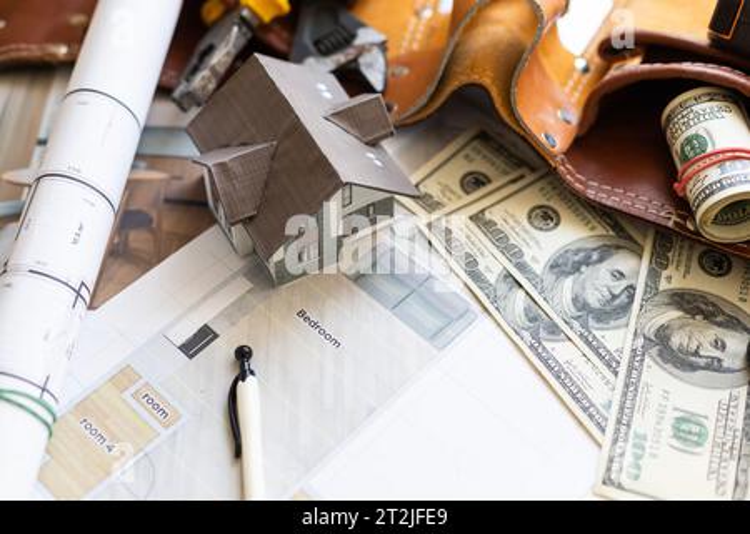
1. Can you estimate how far the pen clip at x=235, y=416 is from the hundred dollar bill at x=529, y=326 in centimeters? Round it. Write numbers in words.
Fifteen centimetres
2. How much is the distance from pixel x=624, y=416 to the model house at x=294, y=161 in centimeters? Round it. Write numbers in words.
Nineteen centimetres
3. Compute the depth of the pen clip at x=235, y=416 in camera coordinates. (in centimeters) Round it. Write numbers in words.
Sixty centimetres
4. Can you tell how far the model house at x=294, y=161 is from the camera in centimeters? Round it. Write numbers in words.
Sixty centimetres
5. Please verify whether the lens is less than 96 centimetres from the hundred dollar bill at x=529, y=326. Answer yes or no.
Yes
6. Depth to pixel x=335, y=177, please. (in centimeters) Round it. Write numbers in words.
Fifty-eight centimetres
7. So how far is pixel x=304, y=192 from pixel x=457, y=54 in centimeters? Round it. Write numbers in words.
Thirteen centimetres
